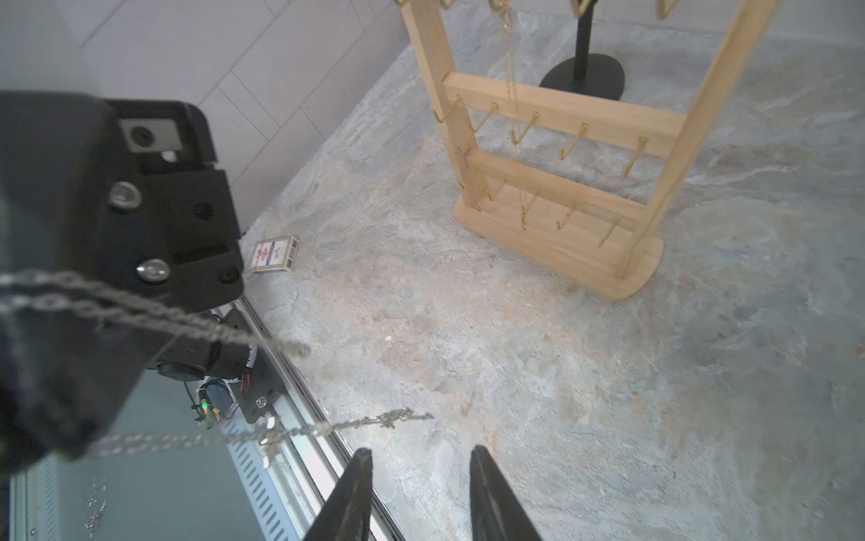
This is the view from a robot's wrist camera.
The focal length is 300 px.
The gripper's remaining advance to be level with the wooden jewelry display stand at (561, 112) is 20.4 cm.
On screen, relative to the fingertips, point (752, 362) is higher.
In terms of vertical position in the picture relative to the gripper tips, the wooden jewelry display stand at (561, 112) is further up.
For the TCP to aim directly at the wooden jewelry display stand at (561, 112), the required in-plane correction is 10.8 cm right and 9.5 cm up.
